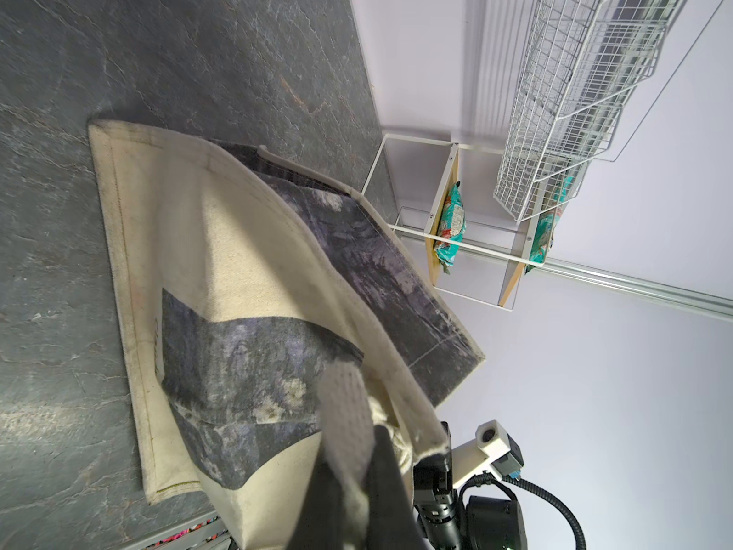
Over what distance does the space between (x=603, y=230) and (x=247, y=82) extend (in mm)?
796

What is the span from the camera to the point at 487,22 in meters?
0.462

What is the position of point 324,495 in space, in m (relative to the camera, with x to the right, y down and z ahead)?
(-0.009, 0.046, 0.069)

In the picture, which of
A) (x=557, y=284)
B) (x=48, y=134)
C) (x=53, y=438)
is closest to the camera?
(x=48, y=134)

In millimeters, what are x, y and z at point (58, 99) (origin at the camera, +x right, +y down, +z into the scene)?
(-204, -108, 189)

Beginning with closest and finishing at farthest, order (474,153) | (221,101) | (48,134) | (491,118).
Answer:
(48,134) → (221,101) → (491,118) → (474,153)

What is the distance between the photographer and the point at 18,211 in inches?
7.27

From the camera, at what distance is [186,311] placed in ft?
0.680

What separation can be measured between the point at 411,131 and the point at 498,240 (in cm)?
45.2

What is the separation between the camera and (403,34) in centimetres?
50.7

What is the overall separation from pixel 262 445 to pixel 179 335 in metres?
0.098

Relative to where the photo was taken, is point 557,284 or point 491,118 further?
point 557,284

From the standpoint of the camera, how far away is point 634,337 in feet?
2.828

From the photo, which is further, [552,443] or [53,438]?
[552,443]

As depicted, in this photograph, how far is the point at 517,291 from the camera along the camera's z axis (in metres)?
0.955

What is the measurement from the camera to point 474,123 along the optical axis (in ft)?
2.049

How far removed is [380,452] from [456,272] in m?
0.987

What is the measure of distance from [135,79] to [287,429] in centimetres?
27.7

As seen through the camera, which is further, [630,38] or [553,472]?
[553,472]

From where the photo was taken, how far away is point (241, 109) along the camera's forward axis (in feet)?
1.066

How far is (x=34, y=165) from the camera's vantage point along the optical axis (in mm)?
187

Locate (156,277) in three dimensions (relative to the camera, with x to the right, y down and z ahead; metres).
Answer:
(-0.190, 0.002, 0.268)

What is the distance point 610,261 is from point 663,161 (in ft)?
1.222
